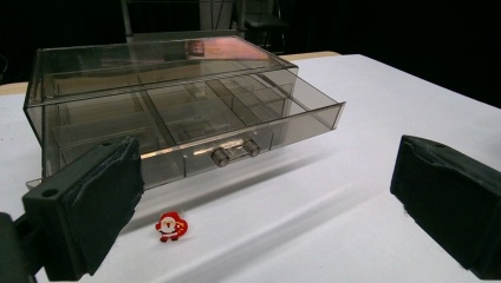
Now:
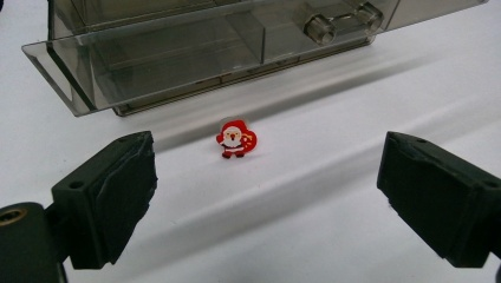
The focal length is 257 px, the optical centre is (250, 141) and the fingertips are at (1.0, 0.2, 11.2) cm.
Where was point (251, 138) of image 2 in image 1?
[182, 225]
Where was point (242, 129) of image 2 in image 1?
[176, 218]
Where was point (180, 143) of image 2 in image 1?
[126, 230]
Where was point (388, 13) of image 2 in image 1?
[265, 144]
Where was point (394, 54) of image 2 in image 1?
[298, 152]
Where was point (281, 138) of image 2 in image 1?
[208, 223]
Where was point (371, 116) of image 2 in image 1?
[278, 202]
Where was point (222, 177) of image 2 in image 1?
[159, 258]
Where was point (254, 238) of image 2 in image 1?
out of view
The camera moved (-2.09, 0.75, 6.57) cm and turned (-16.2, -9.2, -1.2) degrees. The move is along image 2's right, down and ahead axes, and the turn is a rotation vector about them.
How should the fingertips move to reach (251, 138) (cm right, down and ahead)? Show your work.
Same point in image 1: (182, 225)
Lens distortion: small
Without the rotation = (182, 225) rotated by (16.2, 9.2, 1.2) degrees = (226, 147)
Disparity in x = 226 - 251 = -25 px
Pixels from centre = 226 - 250 = -24 px
Depth = (focal length * move right - pixels from centre * move ahead) / disparity = (257 * (-2.09) - (-24) * 6.57) / (-25) = (-537.13 - (-157.68)) / (-25) = -379.45 / (-25) = 15.2 cm
Right of the camera = (x - centre x) * depth / focal length = (251 - 250) * 15.2 / 257 = 0.1 cm
Down from the camera = (y - centre y) * depth / focal length = (138 - 141) * 15.2 / 257 = -0.2 cm
Offset = (right, down, depth) - fingertips = (0.1, -0.2, 15.2) - (1.0, 0.2, 11.2) = (-0.9, -0.4, 4.0) cm
Between the fingers? no
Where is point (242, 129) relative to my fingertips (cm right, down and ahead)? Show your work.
Same point in image 1: (176, 218)
Lens distortion: small
Without the rotation = (176, 218) rotated by (16.2, 9.2, 1.2) degrees = (221, 141)
Disparity in x = 221 - 242 = -21 px
Pixels from centre = 221 - 250 = -29 px
Depth = (focal length * move right - pixels from centre * move ahead) / disparity = (257 * (-2.09) - (-29) * 6.57) / (-21) = (-537.13 - (-190.53)) / (-21) = -346.6 / (-21) = 16.5 cm
Right of the camera = (x - centre x) * depth / focal length = (242 - 250) * 16.5 / 257 = -0.5 cm
Down from the camera = (y - centre y) * depth / focal length = (129 - 141) * 16.5 / 257 = -0.8 cm
Offset = (right, down, depth) - fingertips = (-0.5, -0.8, 16.5) - (1.0, 0.2, 11.2) = (-1.5, -1.0, 5.3) cm
Between the fingers? no
